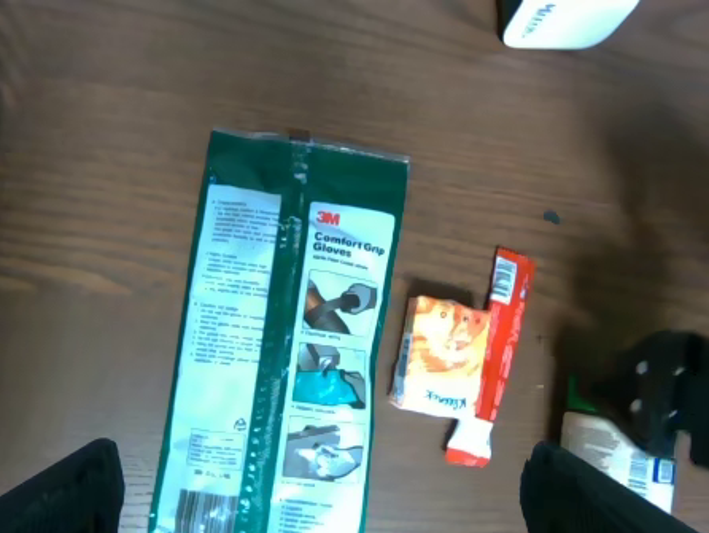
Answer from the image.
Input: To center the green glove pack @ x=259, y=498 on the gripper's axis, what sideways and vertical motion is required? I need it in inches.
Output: Go 1.4 in to the left and 7.4 in down.
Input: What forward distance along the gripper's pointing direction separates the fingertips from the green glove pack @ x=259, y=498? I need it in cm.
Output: Approximately 16.0 cm.
